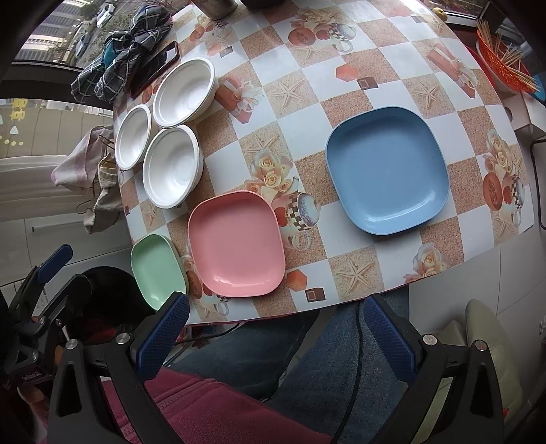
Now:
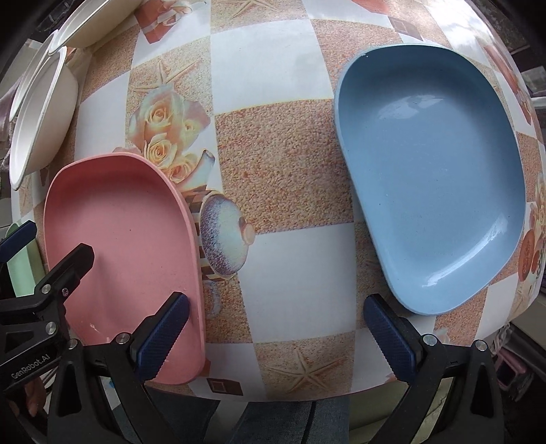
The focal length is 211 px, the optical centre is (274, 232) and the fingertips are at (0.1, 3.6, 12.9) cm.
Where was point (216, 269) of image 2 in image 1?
[307, 224]
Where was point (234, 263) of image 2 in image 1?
[314, 220]
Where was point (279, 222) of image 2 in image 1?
[329, 199]
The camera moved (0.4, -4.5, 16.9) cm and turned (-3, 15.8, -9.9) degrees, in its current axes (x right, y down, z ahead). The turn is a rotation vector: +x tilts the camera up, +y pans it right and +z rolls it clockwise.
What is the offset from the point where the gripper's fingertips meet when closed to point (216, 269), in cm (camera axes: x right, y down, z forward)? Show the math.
In image 1: (307, 224)
Lens distortion: small
With the camera's turn undone = (307, 224) rotated by (3, -15.8, 9.9) degrees = (251, 214)
Disparity in y = 214 − 269 = -55 px
Pixels from centre = 214 − 232 = -18 px
Depth = (focal length × move down − pixels from centre × move ahead) ÷ disparity = (211 × (-4.5) − (-18) × 16.9) ÷ (-55) = (-949.5 − (-304.2)) ÷ (-55) = -645.3 ÷ (-55) = 11.7 cm
Right of the camera ≈ -3.4 cm
Down from the camera ≈ 2.1 cm
From the fingertips = (right, down, depth) − fingertips = (-3.4, 2.1, 11.7) − (0.1, 3.6, 12.9) = (-3.5, -1.5, -1.2) cm
Between the fingers? maybe
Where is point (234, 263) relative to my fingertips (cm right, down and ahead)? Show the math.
In image 1: (314, 220)
Lens distortion: small
With the camera's turn undone = (314, 220) rotated by (3, -15.8, 9.9) degrees = (258, 211)
Disparity in y = 211 − 263 = -52 px
Pixels from centre = 211 − 232 = -21 px
Depth = (focal length × move down − pixels from centre × move ahead) ÷ disparity = (211 × (-4.5) − (-21) × 16.9) ÷ (-52) = (-949.5 − (-354.9)) ÷ (-52) = -594.6 ÷ (-52) = 11.4 cm
Right of the camera = (x − centre x) × depth ÷ focal length = (234 − 274) × 11.4 ÷ 211 = -2.2 cm
Down from the camera = (y − centre y) × depth ÷ focal length = (263 − 232) × 11.4 ÷ 211 = 1.7 cm
From the fingertips = (right, down, depth) − fingertips = (-2.2, 1.7, 11.4) − (0.1, 3.6, 12.9) = (-2.3, -1.9, -1.5) cm
Between the fingers? no
